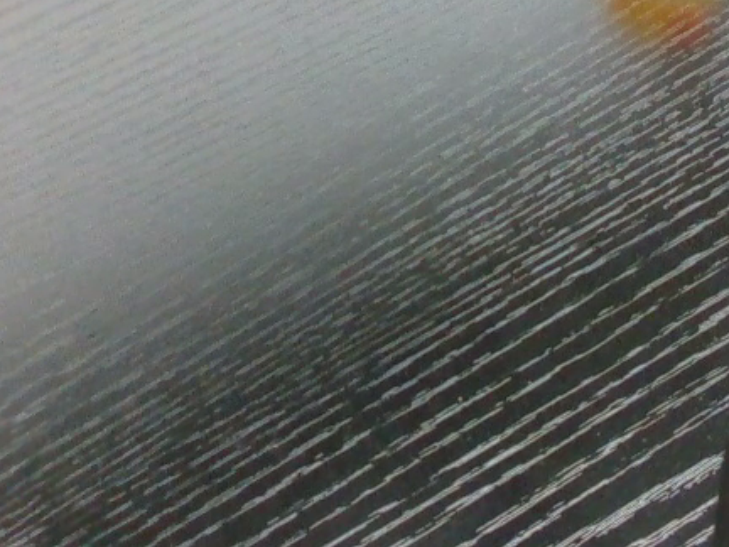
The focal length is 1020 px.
### Estimate depth: the surface at <253, 470>. Use inches. Roughly is fine.
8 inches

### Estimate depth: the surface at <112, 527>. Use inches. Roughly is fine.
8 inches

### Estimate depth: the surface at <284, 103>. Use inches. Roughly is fine.
9 inches

